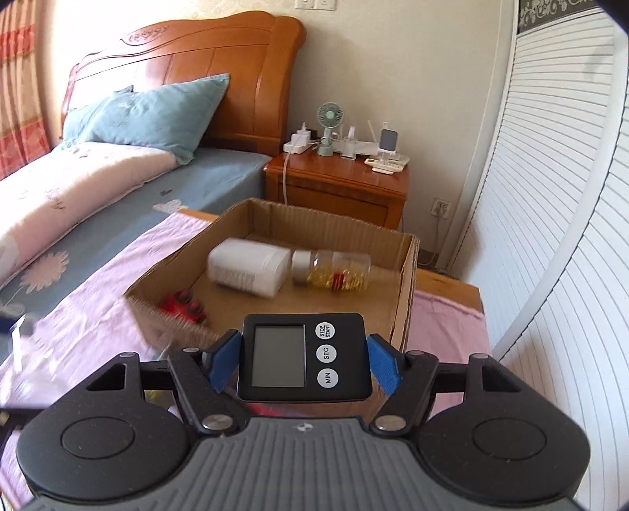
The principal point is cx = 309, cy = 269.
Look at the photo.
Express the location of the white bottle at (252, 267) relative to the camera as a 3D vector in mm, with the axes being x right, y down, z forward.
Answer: (-58, -3, 321)
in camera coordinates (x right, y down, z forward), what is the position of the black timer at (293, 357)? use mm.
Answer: (-5, 38, 124)
